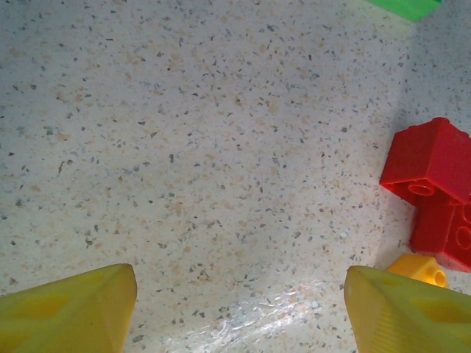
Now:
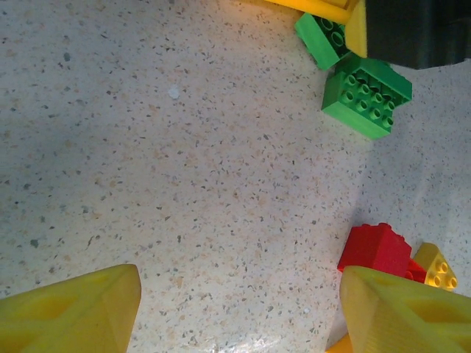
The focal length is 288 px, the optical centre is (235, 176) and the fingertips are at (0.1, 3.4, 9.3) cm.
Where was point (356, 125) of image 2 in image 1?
[391, 5]
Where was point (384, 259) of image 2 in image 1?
[441, 163]
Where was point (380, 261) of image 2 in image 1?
[436, 166]
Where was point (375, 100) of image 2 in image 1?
out of view
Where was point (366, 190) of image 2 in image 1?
[410, 87]
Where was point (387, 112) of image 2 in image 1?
out of view
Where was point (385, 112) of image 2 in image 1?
out of view
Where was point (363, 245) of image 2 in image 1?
[412, 150]
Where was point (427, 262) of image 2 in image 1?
out of view
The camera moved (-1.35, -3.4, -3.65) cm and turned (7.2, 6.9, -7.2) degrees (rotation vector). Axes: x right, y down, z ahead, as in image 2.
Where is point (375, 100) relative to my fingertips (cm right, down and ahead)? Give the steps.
Same point in image 1: out of view, so can't triangulate
Estimated depth ≈ 24.4 cm
Right of the camera ≈ 12.0 cm
Down from the camera ≈ -6.5 cm
Offset = (right, down, depth) − fingertips = (12.0, -6.5, 24.4) − (0.1, 3.4, 9.3) = (11.9, -9.9, 15.1) cm
Would the fingertips close on that exact spot? no
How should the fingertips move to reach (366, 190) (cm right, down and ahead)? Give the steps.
Same point in image 1: (410, 87)
Lens distortion: small
Corrected for the turn = (410, 87) rotated by (-7.2, -6.9, 7.2) degrees = (369, 148)
Disparity in y = 148 − 190 = -42 px
Pixels from centre = 148 − 176 = -28 px
Depth = (focal length × move down − pixels from centre × move ahead) / disparity = (288 × (-3.4) − (-28) × (-3.65)) / (-42) = (-979.2 − 102.2) / (-42) = -1081.4 / (-42) = 25.7 cm
Right of the camera = (x − centre x) × depth / focal length = (366 − 235) × 25.7 / 288 = 11.7 cm
Down from the camera = (y − centre y) × depth / focal length = (190 − 176) × 25.7 / 288 = 1.2 cm
Offset = (right, down, depth) − fingertips = (11.7, 1.2, 25.7) − (0.1, 3.4, 9.3) = (11.6, -2.2, 16.4) cm
Would the fingertips close on that exact spot? no
